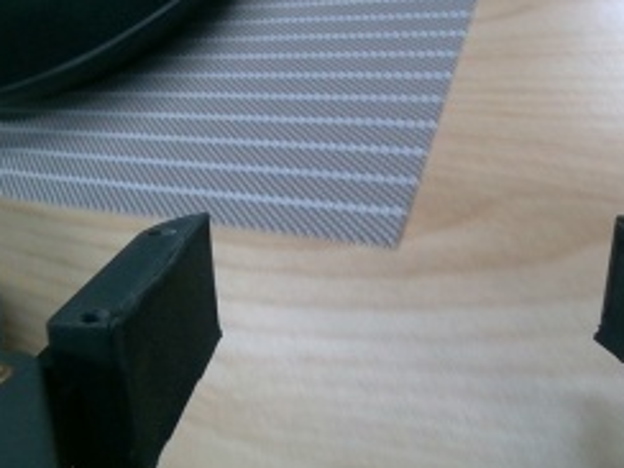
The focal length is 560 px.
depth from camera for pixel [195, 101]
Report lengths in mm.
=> 243 mm
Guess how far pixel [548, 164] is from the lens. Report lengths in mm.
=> 163 mm
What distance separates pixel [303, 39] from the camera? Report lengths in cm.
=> 24.4 cm
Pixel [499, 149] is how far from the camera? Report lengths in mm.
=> 173 mm
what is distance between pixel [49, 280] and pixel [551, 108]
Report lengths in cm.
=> 18.3 cm
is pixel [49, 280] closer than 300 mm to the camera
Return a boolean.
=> true
